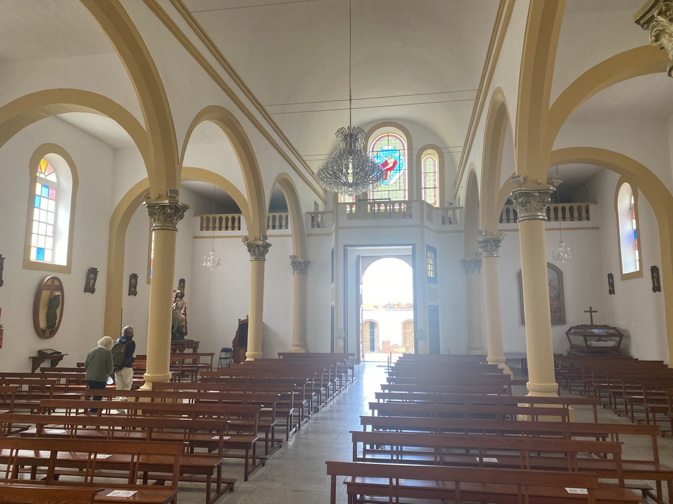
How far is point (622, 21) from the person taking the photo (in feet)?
25.1

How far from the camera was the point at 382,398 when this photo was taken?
7.00m

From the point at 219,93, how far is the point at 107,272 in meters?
7.26

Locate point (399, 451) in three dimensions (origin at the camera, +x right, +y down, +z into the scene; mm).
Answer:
(625, 1994, 4844)

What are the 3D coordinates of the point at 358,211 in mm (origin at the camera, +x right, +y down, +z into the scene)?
(800, -1468, 17656)

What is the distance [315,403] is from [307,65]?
28.9ft

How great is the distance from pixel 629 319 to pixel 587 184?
5741mm

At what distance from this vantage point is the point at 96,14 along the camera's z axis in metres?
6.71

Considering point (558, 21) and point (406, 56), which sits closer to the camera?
point (558, 21)

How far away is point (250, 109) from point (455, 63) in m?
5.47

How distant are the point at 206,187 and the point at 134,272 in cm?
534

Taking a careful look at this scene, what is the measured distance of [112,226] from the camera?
48.5 ft

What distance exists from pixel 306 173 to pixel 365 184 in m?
6.82

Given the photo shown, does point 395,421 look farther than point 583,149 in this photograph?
No

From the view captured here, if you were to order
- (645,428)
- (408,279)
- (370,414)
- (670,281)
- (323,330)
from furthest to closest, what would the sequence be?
(408,279)
(323,330)
(670,281)
(370,414)
(645,428)

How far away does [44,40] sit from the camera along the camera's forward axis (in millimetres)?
8562

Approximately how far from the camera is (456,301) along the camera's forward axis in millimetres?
18281

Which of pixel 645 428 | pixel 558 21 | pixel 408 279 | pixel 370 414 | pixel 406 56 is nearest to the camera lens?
pixel 645 428

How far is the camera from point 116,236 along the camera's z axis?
14.8m

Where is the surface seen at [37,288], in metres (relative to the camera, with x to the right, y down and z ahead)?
(-7.36, 0.90, 11.95)

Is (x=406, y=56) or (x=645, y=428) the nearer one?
(x=645, y=428)

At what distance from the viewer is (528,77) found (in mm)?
7156

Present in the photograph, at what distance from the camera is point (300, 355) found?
537 inches
